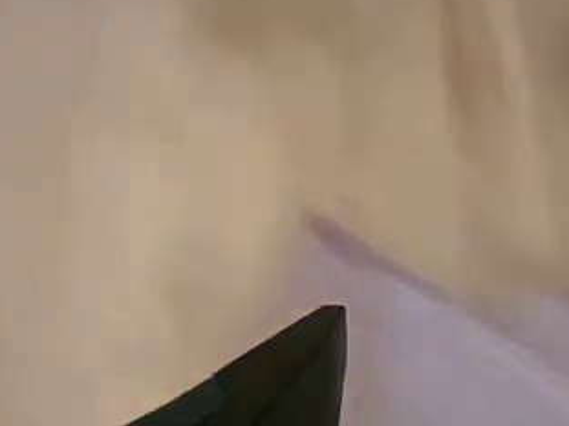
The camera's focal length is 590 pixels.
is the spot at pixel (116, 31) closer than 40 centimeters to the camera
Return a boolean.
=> true
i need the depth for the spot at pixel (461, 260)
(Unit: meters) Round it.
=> about 0.29 meters
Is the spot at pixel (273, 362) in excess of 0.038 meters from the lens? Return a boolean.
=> true
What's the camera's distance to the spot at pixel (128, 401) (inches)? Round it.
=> about 11 inches
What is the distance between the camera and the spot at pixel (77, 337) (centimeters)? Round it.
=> about 29 centimeters
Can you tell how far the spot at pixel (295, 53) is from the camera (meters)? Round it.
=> about 0.34 meters
